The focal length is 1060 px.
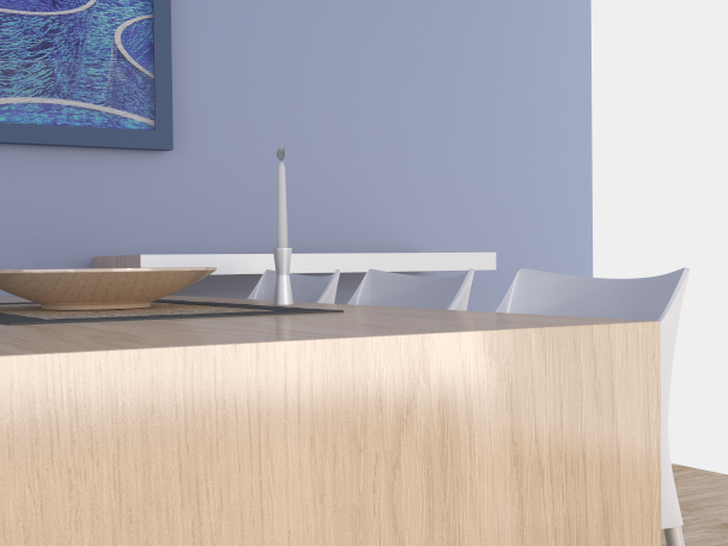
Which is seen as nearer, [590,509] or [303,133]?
[590,509]

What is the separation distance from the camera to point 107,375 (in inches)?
43.6

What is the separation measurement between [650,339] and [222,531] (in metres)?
0.69

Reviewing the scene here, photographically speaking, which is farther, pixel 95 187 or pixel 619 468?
pixel 95 187

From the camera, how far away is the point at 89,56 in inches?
133

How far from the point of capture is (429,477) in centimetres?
132

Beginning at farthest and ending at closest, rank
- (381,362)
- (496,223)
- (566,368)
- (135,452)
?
(496,223), (566,368), (381,362), (135,452)

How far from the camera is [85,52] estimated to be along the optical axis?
3.38m

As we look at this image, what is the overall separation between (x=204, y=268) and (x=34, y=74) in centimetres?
152

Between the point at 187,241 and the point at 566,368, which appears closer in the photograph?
the point at 566,368

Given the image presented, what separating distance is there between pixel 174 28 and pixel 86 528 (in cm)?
277

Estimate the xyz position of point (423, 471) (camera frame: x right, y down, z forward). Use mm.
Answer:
(73, 245, 1312)

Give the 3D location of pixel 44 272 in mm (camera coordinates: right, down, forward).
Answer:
(-584, -1, 1935)

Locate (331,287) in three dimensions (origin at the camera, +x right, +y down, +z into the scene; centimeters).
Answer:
(-9, 4, 278)

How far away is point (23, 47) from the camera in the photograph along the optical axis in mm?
3282

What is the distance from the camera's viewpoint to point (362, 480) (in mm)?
1267

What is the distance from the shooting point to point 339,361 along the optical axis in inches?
49.2

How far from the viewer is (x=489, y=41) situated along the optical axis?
4.30 m

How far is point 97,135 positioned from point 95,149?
0.08 m

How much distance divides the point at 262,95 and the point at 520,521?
2.64m

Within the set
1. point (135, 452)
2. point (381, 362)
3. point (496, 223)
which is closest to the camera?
point (135, 452)

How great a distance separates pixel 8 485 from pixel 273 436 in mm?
296

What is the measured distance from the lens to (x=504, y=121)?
14.2 ft
